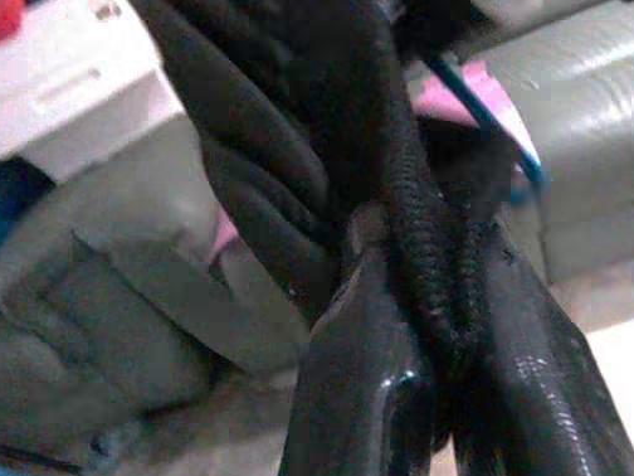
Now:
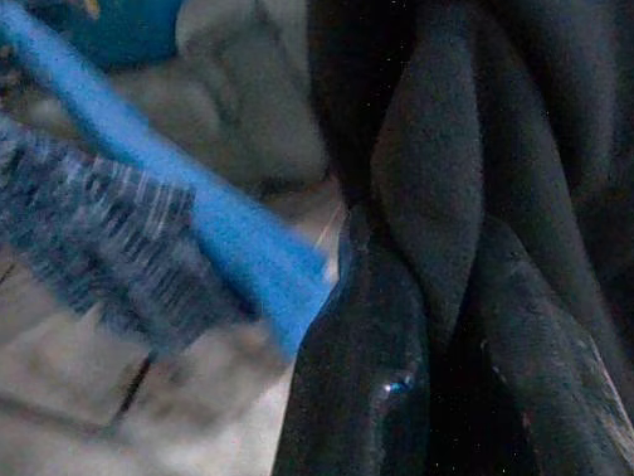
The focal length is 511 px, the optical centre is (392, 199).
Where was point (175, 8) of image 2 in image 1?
out of view
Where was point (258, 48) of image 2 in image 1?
[89, 279]
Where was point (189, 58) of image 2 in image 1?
[10, 311]
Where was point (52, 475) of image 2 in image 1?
out of view
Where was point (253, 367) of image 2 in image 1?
out of view
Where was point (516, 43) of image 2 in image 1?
moved
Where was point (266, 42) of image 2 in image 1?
[96, 271]
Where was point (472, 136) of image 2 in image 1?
moved
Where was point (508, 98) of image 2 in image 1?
moved
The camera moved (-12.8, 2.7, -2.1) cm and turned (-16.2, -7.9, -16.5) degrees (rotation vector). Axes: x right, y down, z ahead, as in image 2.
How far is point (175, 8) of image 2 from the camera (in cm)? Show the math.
Match in image 1: out of view, so can't triangulate
Depth by eye: about 95.0 cm
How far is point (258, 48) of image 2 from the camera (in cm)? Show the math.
Match in image 1: (89, 279)
Lens distortion: small
Without the rotation = (89, 279) rotated by (16.2, 7.9, 16.5) degrees = (183, 59)
Parallax in x = 183 - 258 = -75 px
Pixels from centre = 183 - 392 = -209 px
Depth = (focal length * move right - pixels from centre * move ahead) / parallax = (511 * (-12.8) - (-209) * (-2.1)) / (-75) = (-6540.8 - 438.9) / (-75) = -6979.7 / (-75) = 93.1 cm
